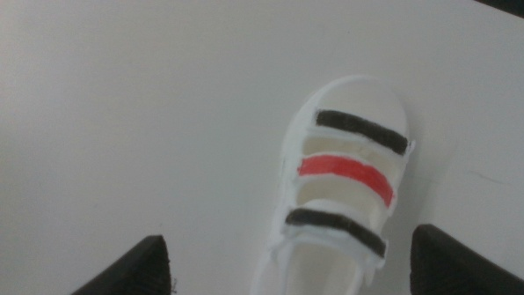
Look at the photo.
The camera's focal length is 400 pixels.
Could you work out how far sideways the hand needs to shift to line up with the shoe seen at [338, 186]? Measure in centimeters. Right by 1.8 cm
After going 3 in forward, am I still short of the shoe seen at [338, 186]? Nope
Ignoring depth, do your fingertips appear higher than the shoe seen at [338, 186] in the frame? Nope
